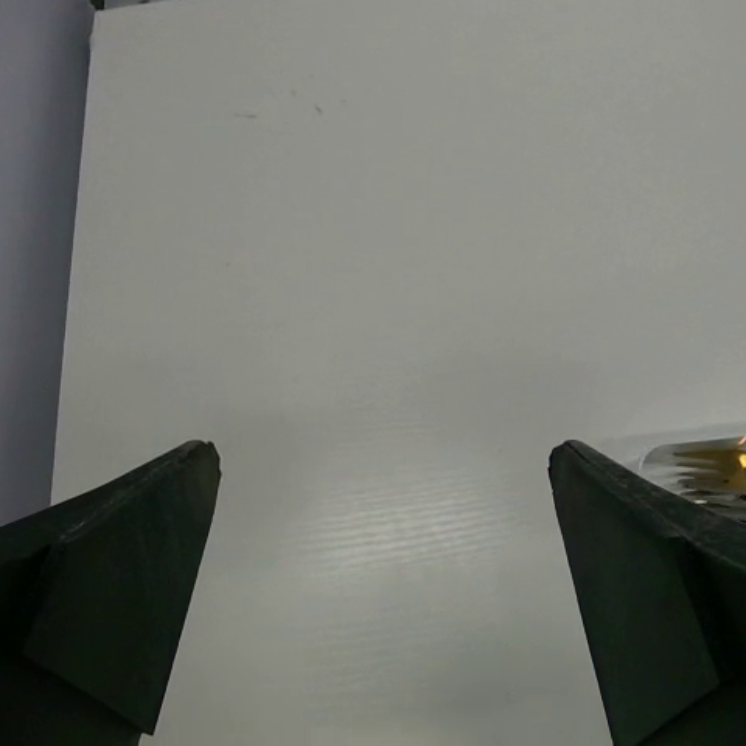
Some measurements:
The fork near 715,470 lies roughly ten inches from the fingertips.
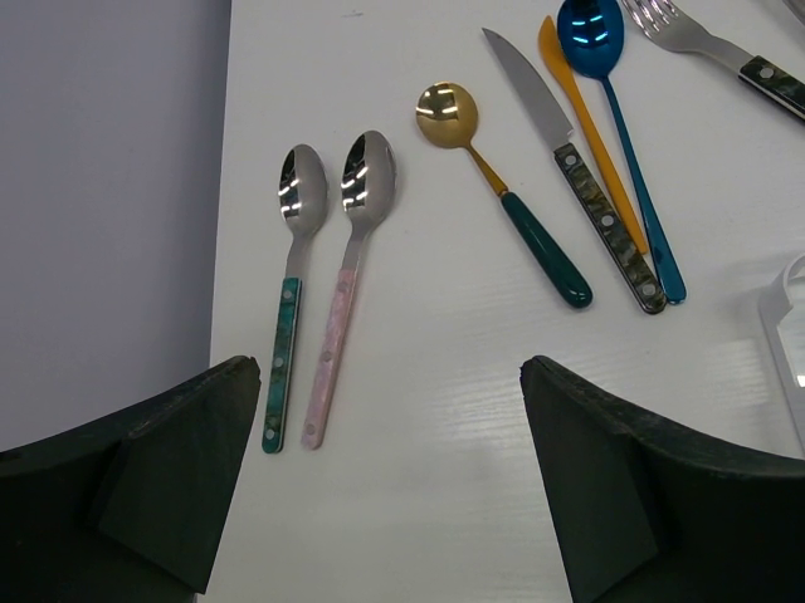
The blue spoon near 588,24 lies roughly eleven inches from the fingertips.
